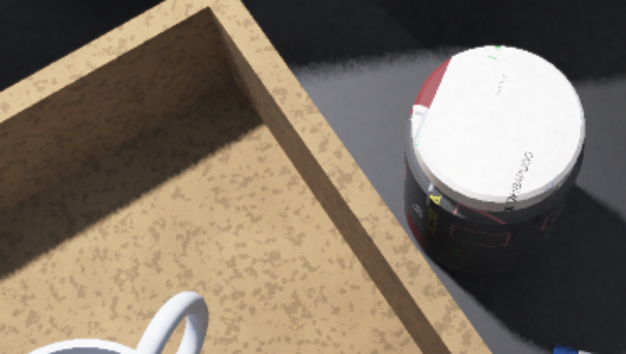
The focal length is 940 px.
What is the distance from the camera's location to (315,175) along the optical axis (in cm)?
44.9

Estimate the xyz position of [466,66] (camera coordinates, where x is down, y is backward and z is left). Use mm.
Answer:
(-47, -403, -66)

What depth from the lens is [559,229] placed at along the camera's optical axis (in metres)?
0.476

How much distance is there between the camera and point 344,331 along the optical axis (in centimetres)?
46.3

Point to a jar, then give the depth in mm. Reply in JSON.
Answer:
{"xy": [491, 158], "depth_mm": 386}

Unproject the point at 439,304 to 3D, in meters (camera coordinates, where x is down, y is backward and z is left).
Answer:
(0.053, -0.391, -0.053)

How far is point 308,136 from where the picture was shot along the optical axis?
426mm

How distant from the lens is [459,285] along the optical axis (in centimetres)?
47.0

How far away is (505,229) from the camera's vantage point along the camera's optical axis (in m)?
0.402

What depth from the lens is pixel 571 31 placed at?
521 millimetres

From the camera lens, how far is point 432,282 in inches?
15.54
